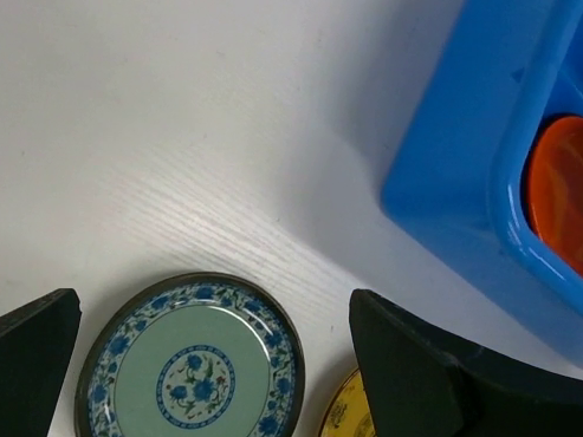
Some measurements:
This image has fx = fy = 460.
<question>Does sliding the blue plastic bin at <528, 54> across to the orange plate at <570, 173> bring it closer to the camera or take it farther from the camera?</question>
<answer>Farther.</answer>
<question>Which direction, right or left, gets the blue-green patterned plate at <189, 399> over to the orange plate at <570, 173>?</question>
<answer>Right.</answer>
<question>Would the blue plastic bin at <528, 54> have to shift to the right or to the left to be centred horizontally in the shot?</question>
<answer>Left.</answer>
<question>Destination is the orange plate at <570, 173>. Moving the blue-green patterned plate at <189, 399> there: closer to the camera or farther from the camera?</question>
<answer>Farther.</answer>
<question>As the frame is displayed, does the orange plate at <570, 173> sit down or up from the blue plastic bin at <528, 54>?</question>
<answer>Down.</answer>
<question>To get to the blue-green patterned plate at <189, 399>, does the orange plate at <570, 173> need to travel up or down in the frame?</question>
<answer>Down.</answer>
